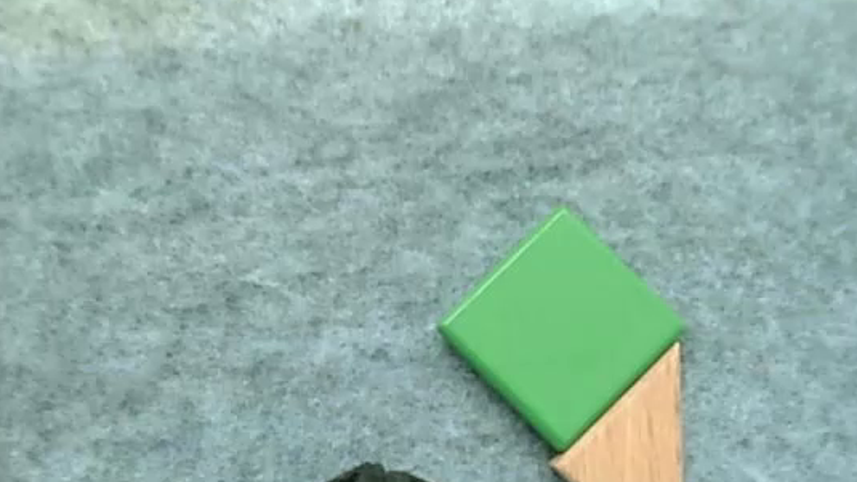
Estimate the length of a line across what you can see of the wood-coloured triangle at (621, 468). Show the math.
Real size: about 2.4 cm
Edges: (556, 471), (683, 467)
Size in the image = sqrt((683 - 556)^2 + (471 - 467)^2) = 127 px
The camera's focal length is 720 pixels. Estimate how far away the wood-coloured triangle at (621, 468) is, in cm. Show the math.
Distance from the camera = focal length * real size / size in the image = 720 * 2.4 / 127 = 13.6 cm
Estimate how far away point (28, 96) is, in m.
0.153
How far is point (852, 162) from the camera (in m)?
0.152
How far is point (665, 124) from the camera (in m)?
0.153
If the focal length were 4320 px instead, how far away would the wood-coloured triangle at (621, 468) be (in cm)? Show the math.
Distance from the camera = focal length * real size / size in the image = 4320 * 2.4 / 127 = 81.6 cm
